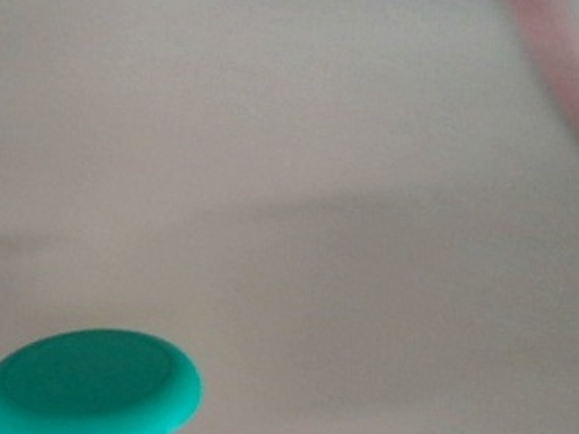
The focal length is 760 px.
> What's the range from the camera to the green-capped button at (92, 403)?
11.9 cm
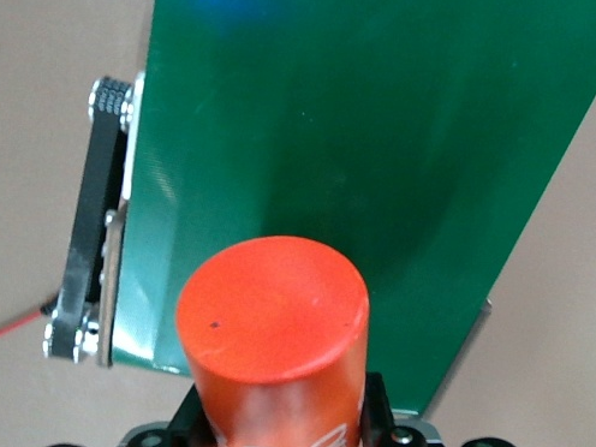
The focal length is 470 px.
> What's the range from the camera to the surface at (586, 13)?
14.0 cm
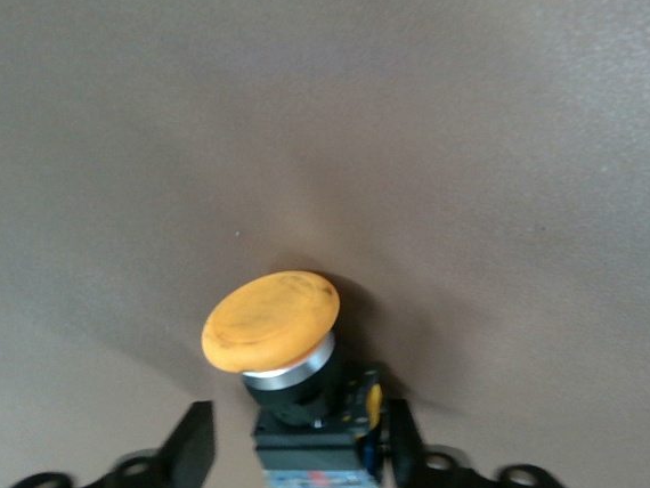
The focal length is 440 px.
> What's the range from the camera to the orange-capped button at (270, 320)?
11.7 cm
